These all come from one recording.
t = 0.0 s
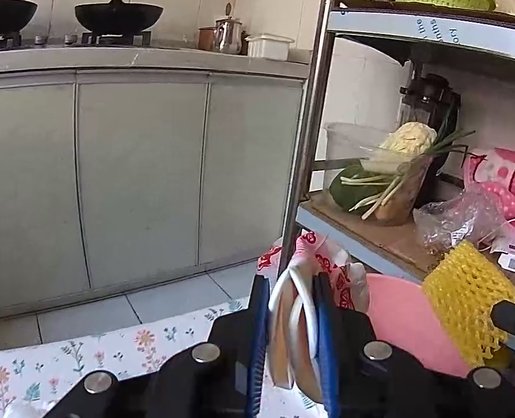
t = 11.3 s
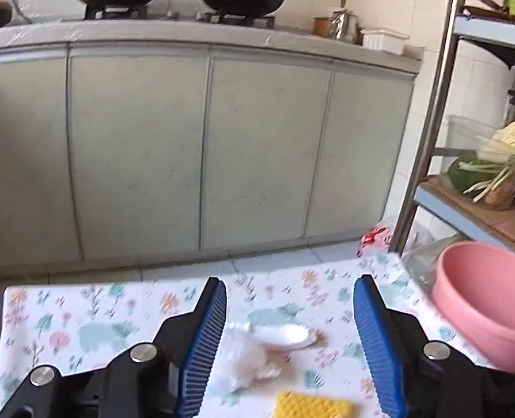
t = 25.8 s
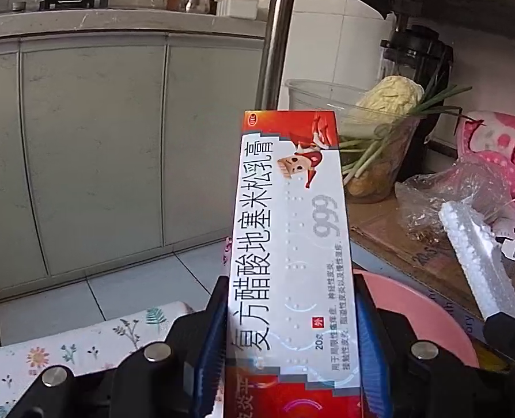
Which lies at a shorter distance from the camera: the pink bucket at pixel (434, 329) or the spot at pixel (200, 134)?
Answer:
The pink bucket at pixel (434, 329).
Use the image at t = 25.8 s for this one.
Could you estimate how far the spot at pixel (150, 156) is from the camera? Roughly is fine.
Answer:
97 cm.
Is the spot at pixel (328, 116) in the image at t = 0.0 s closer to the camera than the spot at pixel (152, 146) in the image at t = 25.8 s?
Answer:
Nope.
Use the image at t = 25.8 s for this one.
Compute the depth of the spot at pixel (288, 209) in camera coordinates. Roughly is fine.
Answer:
12 cm.
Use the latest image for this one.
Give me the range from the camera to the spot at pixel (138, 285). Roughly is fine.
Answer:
104 cm.
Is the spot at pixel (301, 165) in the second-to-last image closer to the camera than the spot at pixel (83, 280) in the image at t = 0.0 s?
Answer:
Nope.
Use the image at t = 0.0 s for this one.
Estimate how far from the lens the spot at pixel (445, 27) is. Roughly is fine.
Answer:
41 cm.
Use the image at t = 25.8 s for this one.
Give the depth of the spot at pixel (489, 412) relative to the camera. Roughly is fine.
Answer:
6 cm.
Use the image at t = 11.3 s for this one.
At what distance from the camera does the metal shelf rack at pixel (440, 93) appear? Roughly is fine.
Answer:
66 cm.
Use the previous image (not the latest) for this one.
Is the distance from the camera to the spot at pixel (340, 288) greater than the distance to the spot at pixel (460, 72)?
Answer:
Nope.
